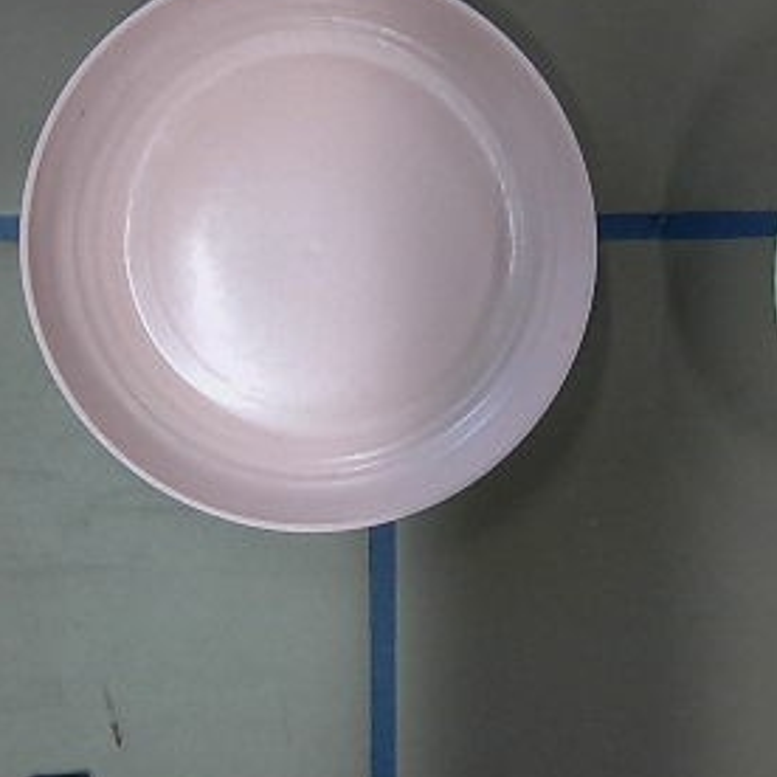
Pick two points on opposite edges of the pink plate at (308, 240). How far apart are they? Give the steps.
Physical size ≈ 20.2 cm
Edges: (21, 243), (595, 243)
Apparent size = 595 - 21 = 574 px
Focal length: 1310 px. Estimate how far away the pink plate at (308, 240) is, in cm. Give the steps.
Depth = focal length * physical size / apparent size = 1310 * 20.2 / 574 = 46.1 cm
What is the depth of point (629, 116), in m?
0.475
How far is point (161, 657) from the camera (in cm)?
50.4
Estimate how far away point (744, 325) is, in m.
0.485
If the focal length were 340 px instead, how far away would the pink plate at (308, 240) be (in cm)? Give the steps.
Depth = focal length * physical size / apparent size = 340 * 20.2 / 574 = 12.0 cm
